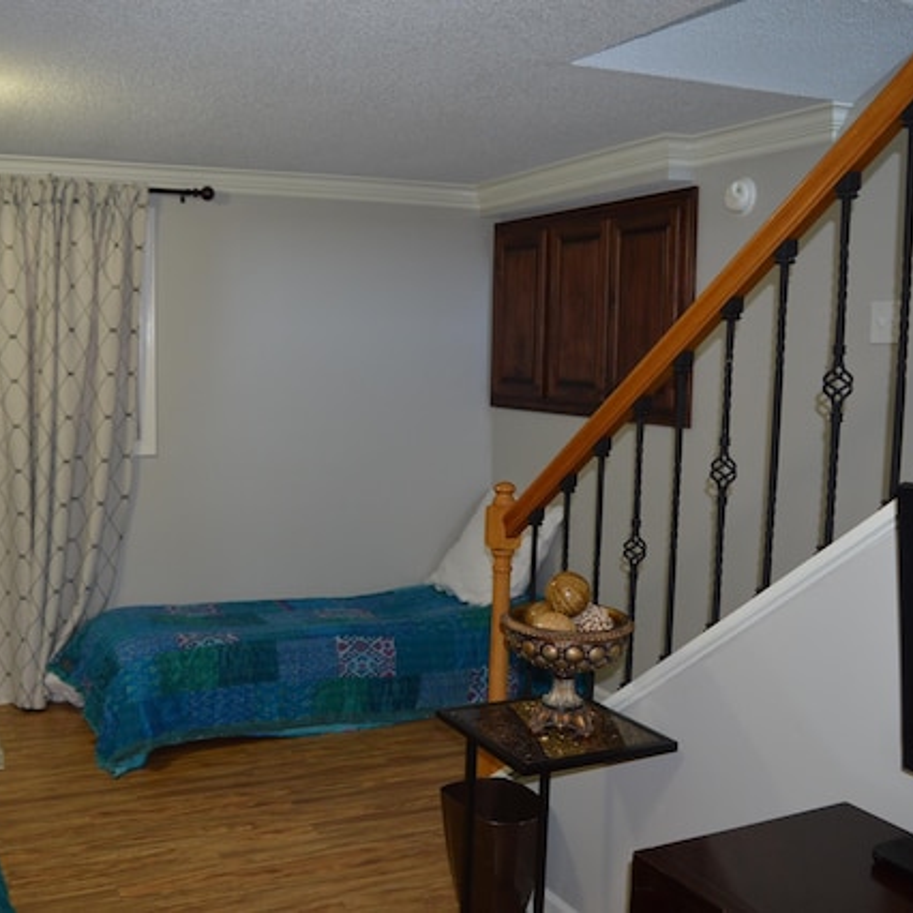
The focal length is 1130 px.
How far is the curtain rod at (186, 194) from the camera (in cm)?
478.9
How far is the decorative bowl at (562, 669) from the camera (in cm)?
234.8
